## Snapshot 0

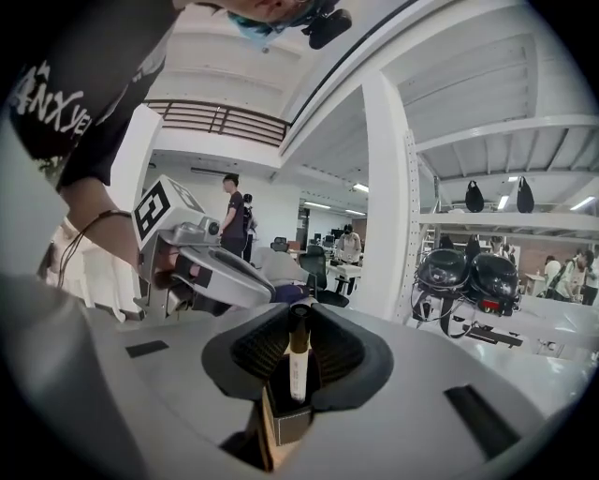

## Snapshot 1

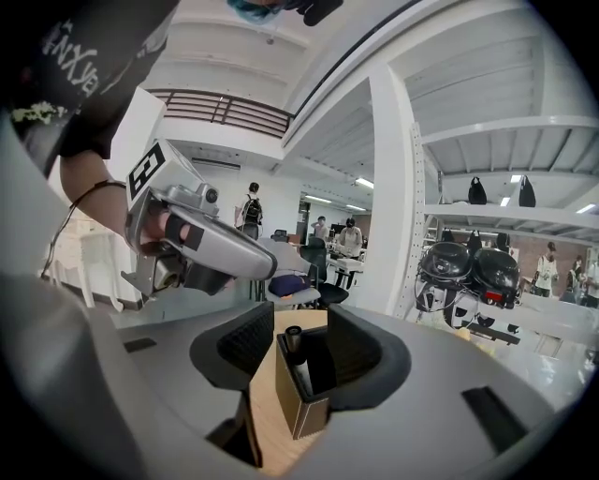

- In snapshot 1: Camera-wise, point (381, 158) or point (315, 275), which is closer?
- The nearer to the camera, of point (381, 158) and point (315, 275), is point (381, 158).
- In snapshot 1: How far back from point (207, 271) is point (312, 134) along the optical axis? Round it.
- The extra depth of point (312, 134) over point (207, 271) is 6 feet.
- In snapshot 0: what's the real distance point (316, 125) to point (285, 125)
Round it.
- Point (285, 125) lies at a distance from point (316, 125) of about 7 feet.
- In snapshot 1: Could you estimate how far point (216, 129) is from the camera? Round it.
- From where the picture was taken, point (216, 129) is about 7 feet away.
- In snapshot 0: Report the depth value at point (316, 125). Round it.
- The camera sees point (316, 125) at a depth of 5 feet.
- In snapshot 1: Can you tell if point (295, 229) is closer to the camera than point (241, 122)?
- No
